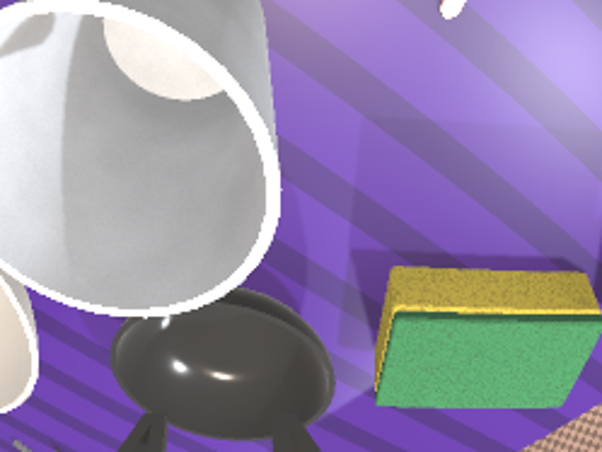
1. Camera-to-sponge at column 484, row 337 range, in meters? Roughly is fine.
0.26 meters
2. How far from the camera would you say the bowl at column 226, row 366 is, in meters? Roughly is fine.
0.33 meters
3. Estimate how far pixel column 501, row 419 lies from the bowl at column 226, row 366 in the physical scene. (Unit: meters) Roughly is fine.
0.17 meters
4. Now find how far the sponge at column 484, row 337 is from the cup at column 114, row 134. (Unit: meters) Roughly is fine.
0.17 meters
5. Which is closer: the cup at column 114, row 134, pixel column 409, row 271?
the cup at column 114, row 134
